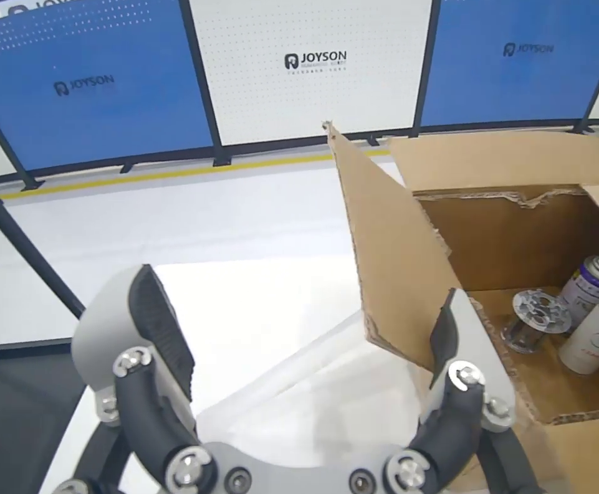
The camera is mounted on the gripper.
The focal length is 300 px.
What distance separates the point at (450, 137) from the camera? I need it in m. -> 0.382
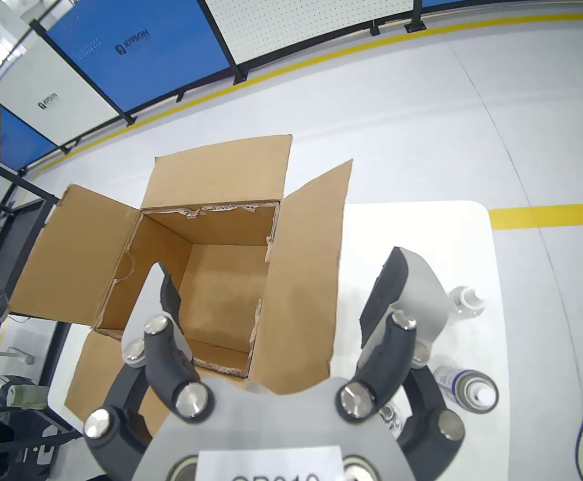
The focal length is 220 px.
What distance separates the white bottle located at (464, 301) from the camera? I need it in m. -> 0.240
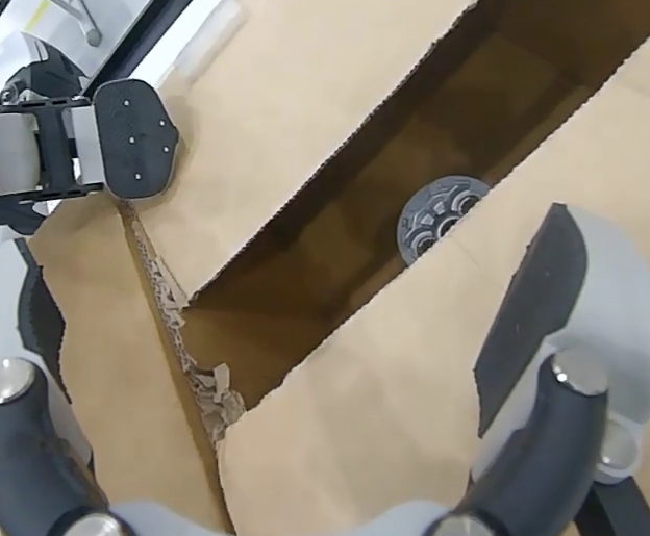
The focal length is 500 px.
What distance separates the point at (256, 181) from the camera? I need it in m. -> 0.214
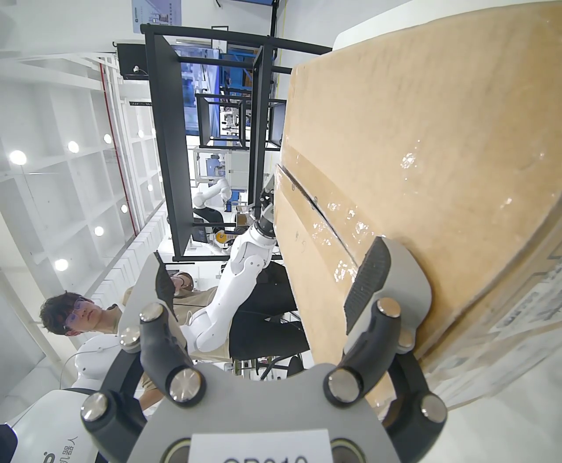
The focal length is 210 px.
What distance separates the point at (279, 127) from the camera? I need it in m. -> 1.501
